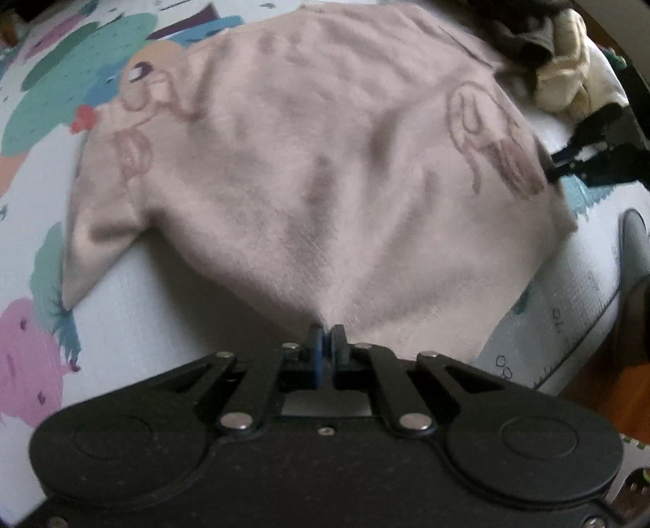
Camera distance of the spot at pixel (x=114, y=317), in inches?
8.3 inches.
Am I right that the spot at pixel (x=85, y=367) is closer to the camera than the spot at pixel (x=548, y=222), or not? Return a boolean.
True
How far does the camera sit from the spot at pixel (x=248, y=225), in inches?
9.5 inches.
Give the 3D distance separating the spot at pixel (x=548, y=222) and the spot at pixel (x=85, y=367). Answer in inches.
20.1 inches.
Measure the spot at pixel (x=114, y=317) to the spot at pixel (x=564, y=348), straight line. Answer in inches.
17.9 inches.
